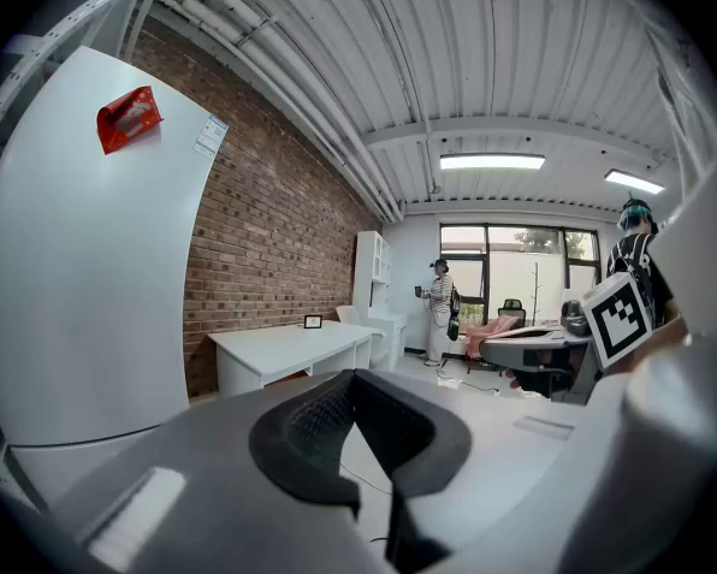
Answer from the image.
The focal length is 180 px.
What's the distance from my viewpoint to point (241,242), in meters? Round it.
roughly 1.04 meters

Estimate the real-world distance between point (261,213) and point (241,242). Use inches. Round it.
roughly 11 inches

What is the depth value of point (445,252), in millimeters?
roughly 3513 millimeters

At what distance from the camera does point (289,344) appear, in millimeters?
roughly 962 millimeters

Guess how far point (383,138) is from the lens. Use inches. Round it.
roughly 66 inches

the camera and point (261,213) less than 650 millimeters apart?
no

